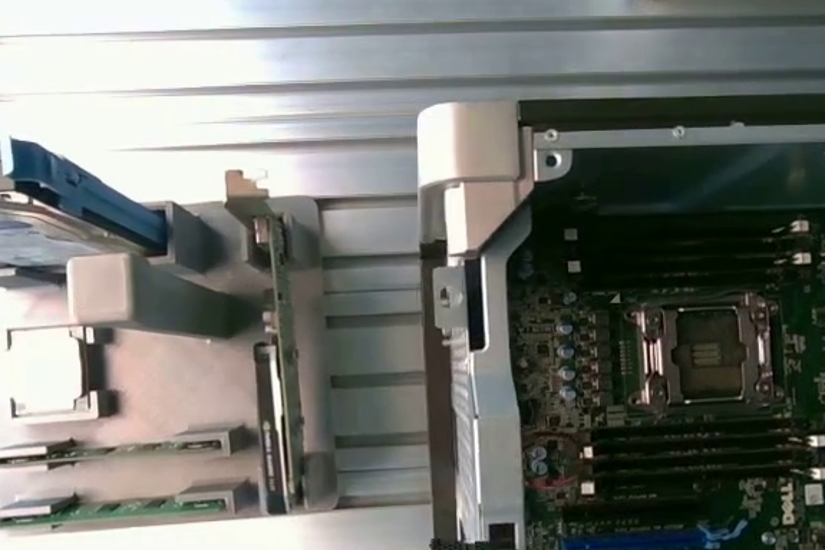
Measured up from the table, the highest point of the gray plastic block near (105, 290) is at 146 mm.
